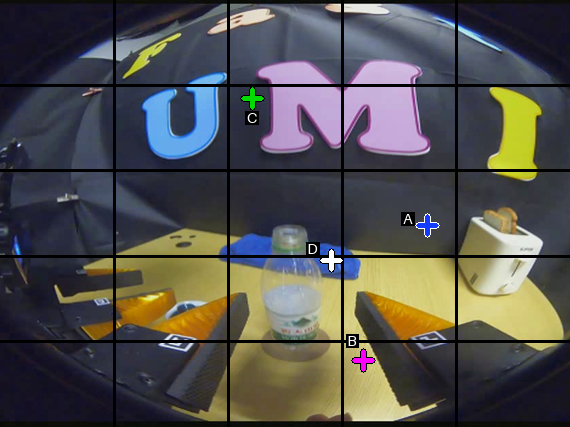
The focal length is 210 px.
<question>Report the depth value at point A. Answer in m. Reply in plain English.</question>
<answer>0.460 metres.</answer>
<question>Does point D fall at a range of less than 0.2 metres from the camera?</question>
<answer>no</answer>
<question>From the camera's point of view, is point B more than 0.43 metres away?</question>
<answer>no</answer>
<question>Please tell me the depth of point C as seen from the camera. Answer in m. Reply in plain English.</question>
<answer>Looks like 0.436 metres.</answer>
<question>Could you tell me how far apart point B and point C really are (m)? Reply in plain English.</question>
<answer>approx 0.642 metres</answer>
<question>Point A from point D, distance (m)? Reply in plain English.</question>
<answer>About 0.294 metres.</answer>
